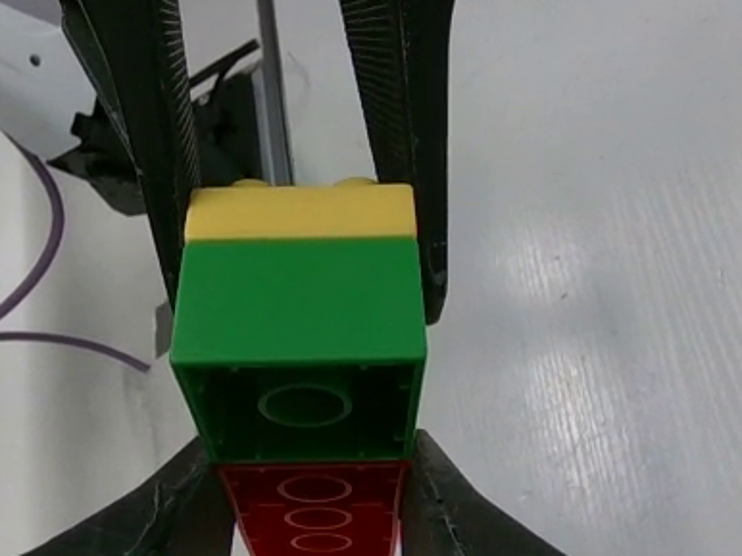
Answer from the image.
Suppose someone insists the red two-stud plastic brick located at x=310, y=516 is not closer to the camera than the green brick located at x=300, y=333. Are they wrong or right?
Right

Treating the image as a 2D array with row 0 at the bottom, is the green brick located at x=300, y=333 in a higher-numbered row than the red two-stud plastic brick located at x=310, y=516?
Yes

